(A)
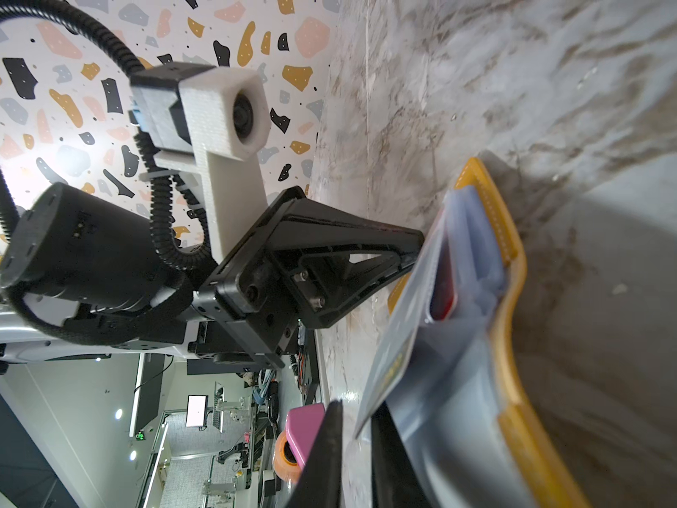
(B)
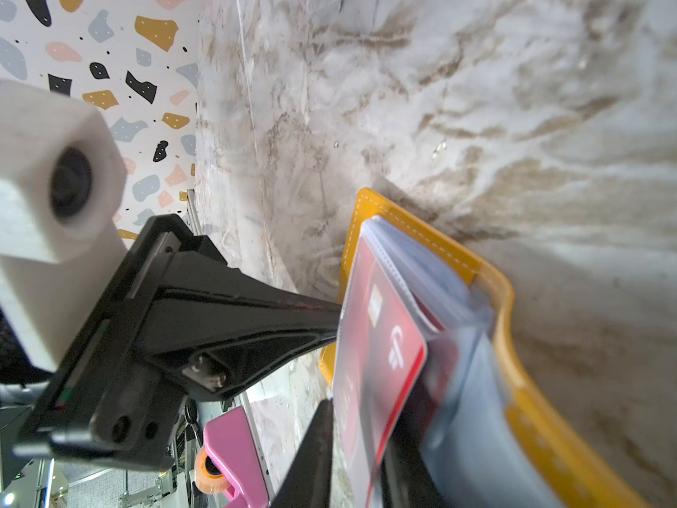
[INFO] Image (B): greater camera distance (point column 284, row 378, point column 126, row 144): Point column 126, row 144.
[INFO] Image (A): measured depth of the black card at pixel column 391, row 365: 3.6 inches.
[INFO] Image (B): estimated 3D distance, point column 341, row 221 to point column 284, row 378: 5.4 inches.
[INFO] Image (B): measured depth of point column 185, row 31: 18.0 inches.
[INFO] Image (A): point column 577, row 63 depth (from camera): 3.2 inches.
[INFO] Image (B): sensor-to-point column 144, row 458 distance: 4.9 inches.
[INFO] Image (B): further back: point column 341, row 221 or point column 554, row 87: Point column 341, row 221.
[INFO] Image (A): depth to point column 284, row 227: 6.1 inches.
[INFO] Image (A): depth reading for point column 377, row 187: 8.9 inches.
